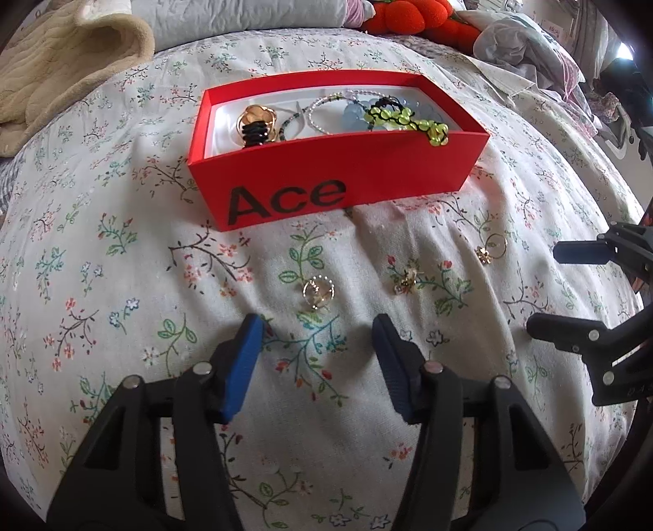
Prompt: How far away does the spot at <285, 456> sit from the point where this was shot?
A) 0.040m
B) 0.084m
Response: B

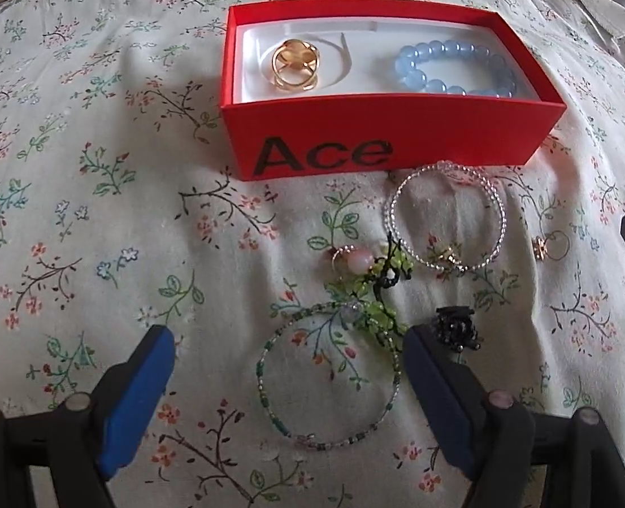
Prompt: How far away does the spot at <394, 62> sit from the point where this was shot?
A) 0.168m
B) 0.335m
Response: A

